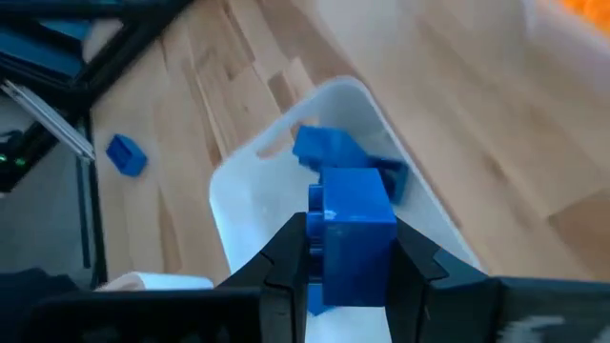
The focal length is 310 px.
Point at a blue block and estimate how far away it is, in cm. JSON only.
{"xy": [124, 151], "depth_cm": 41.2}
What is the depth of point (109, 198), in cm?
44.1
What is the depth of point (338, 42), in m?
0.31
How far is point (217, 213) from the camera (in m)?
0.23
